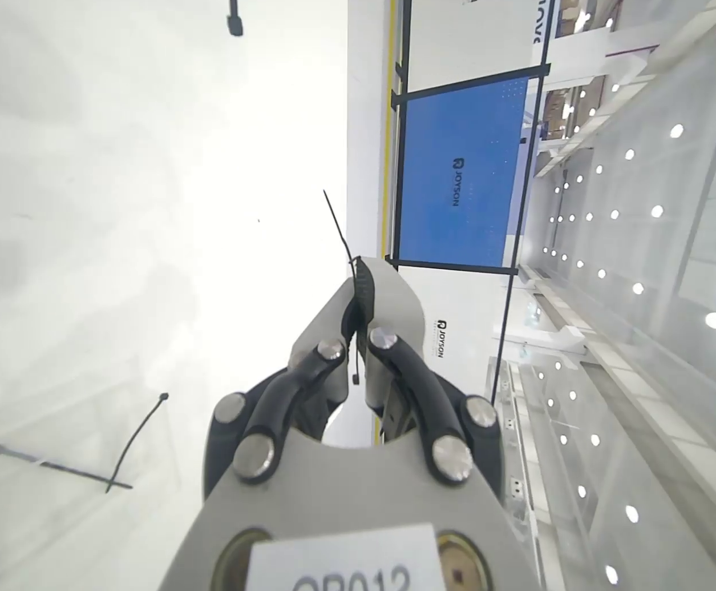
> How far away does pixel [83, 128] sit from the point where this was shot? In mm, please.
166 mm
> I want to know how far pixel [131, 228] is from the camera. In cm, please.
19.9 cm
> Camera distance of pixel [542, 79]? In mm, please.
1775 mm
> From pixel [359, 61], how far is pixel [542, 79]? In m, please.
1.350 m
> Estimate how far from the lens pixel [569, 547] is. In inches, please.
170.0 in
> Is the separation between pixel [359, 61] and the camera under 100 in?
yep
